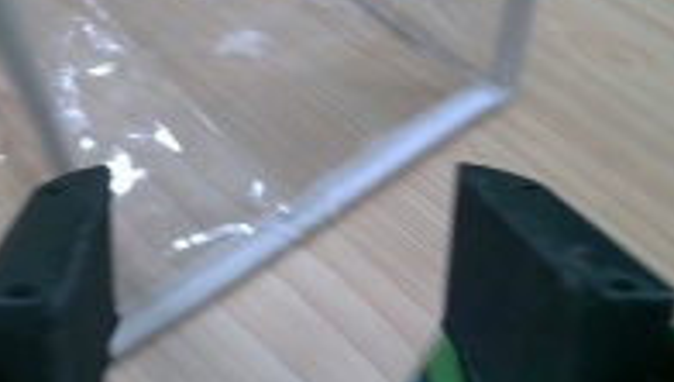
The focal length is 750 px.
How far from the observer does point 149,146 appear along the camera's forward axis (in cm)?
23.7

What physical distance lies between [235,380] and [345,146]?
9.4 centimetres

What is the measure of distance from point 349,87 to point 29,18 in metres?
0.122

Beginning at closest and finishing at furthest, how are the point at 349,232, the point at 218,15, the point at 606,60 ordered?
the point at 349,232 → the point at 218,15 → the point at 606,60

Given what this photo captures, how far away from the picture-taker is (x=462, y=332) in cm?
10.1

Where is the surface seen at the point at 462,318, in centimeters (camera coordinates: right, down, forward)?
(1.6, 1.6, 10.0)

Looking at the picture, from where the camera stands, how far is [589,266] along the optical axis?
0.079 m

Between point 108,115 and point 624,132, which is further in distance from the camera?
point 624,132

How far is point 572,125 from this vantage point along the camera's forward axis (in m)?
0.286

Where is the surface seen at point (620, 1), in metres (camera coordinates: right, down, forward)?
(0.122, -0.083, 0.348)

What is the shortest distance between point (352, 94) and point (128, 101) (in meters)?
0.080

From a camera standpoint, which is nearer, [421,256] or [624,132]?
[421,256]

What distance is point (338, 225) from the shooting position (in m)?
0.233

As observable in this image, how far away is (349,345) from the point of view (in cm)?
20.7

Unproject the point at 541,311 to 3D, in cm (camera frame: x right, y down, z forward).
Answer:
(2.0, 1.2, 8.1)

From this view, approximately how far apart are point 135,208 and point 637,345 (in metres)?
0.169

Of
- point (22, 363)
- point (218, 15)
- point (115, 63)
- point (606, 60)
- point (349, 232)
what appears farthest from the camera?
point (606, 60)

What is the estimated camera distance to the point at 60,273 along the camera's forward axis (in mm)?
70

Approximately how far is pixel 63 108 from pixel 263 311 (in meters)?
0.098

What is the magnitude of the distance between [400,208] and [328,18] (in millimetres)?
97

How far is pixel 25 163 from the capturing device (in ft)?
0.726

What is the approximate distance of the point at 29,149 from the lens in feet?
0.741
